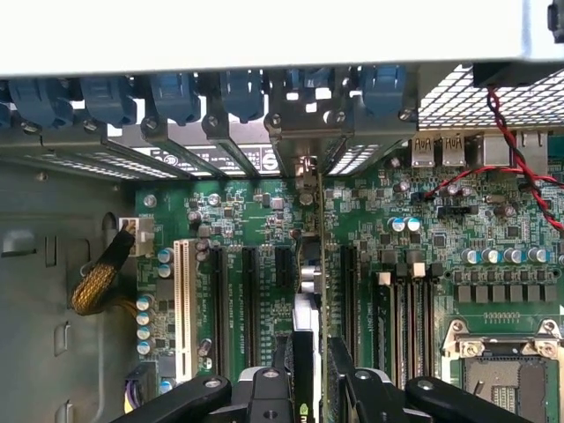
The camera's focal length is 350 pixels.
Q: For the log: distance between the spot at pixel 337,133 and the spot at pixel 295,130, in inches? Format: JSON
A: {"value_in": 0.5}
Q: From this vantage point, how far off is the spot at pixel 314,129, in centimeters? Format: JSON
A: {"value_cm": 11.2}
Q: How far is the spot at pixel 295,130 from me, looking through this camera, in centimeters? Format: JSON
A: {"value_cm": 11.1}
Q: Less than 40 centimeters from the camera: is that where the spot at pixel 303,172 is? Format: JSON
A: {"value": true}
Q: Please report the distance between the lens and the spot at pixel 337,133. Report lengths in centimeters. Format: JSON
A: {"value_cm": 11.2}
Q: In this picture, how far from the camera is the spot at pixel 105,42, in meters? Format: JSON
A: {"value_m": 0.070}
